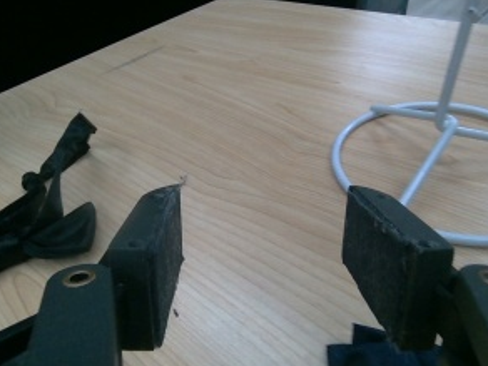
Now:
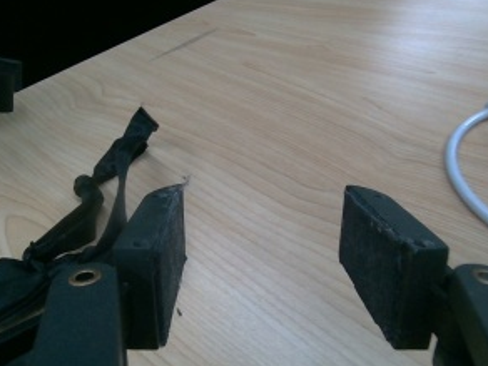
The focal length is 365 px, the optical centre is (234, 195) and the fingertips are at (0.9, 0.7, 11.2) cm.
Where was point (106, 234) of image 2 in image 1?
[40, 216]
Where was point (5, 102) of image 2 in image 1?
out of view
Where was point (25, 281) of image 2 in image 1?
out of view
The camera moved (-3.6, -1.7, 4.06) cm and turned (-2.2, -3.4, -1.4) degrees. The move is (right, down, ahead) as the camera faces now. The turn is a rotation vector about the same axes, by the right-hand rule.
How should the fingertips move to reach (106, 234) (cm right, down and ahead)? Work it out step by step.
In image 1: (40, 216)
Lens distortion: small
Without the rotation = (40, 216) rotated by (2.2, 3.4, 1.4) degrees = (67, 197)
Parallax in x = 67 − 106 = -39 px
Pixels from centre = 67 − 234 = -167 px
Depth = (focal length × move right − pixels from centre × move ahead) / parallax = (365 × (-3.6) − (-167) × 4.06) / (-39) = (-1314 − (-678.02)) / (-39) = -635.98 / (-39) = 16.3 cm
Right of the camera = (x − centre x) × depth / focal length = (106 − 234) × 16.3 / 365 = -5.7 cm
Down from the camera = (y − centre y) × depth / focal length = (234 − 195) × 16.3 / 365 = 1.7 cm
From the fingertips = (right, down, depth) − fingertips = (-5.7, 1.7, 16.3) − (0.9, 0.7, 11.2) = (-6.6, 1.0, 5.1) cm
Between the fingers? no
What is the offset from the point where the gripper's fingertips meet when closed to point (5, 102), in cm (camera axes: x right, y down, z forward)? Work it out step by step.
In image 1: out of view, so can't triangulate
Depth by eye ≈ 21.6 cm
Right of the camera = (x − centre x) × depth / focal length = (5 − 234) × 21.6 / 365 = -13.6 cm
Down from the camera = (y − centre y) × depth / focal length = (102 − 195) × 21.6 / 365 = -5.5 cm
From the fingertips = (right, down, depth) − fingertips = (-13.6, -5.5, 21.6) − (0.9, 0.7, 11.2) = (-14.5, -6.2, 10.4) cm
Between the fingers? no
